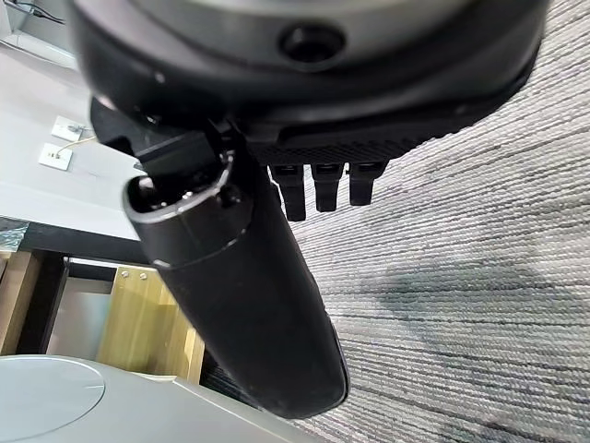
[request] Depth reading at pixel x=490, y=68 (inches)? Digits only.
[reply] 1.7
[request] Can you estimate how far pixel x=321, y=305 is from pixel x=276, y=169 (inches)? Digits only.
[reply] 2.2
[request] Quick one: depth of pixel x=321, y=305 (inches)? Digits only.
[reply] 3.0
